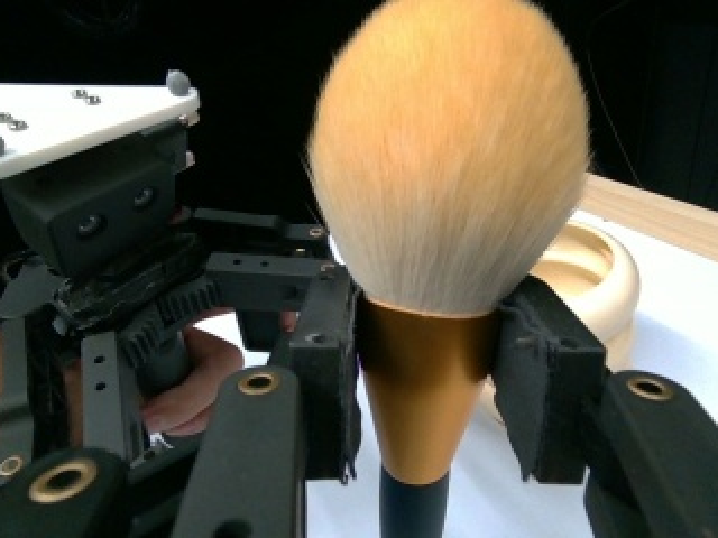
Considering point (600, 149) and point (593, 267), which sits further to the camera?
point (600, 149)

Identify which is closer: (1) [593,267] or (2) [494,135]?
(2) [494,135]

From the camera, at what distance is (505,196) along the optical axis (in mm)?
72

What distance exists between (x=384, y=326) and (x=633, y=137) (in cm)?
149.4

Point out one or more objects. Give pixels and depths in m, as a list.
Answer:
- brush (447, 169): 0.070 m

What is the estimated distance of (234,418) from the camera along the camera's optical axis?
2.41 inches

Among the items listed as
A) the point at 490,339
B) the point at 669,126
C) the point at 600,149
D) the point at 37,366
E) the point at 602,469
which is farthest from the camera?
the point at 600,149

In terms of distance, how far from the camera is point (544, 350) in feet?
0.233

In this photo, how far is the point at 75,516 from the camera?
0.049 meters

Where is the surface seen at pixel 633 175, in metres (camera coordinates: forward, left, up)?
(1.370, -0.793, 0.269)

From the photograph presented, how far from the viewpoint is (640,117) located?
4.190 ft

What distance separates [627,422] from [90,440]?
127mm

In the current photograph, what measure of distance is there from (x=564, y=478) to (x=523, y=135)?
2.12 inches

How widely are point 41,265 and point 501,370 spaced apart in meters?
0.166

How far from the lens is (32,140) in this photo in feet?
0.458

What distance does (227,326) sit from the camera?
44.4 cm

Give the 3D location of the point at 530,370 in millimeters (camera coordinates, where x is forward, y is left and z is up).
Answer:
(76, -27, -16)

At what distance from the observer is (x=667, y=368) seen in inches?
11.85
